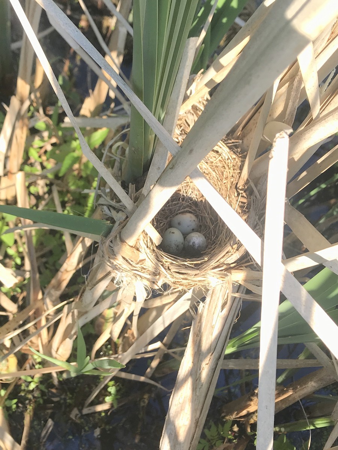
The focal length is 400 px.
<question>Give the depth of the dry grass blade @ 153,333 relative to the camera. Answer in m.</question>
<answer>Roughly 0.488 meters.</answer>
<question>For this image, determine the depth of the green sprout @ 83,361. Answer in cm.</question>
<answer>Roughly 40.6 centimeters.</answer>
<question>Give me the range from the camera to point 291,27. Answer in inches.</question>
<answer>Roughly 8.0 inches.</answer>
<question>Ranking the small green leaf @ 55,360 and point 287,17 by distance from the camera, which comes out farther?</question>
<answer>The small green leaf @ 55,360.</answer>
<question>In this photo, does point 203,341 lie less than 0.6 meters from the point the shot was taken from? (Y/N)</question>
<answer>Y.</answer>
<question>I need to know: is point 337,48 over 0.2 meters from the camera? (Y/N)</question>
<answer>Y.</answer>
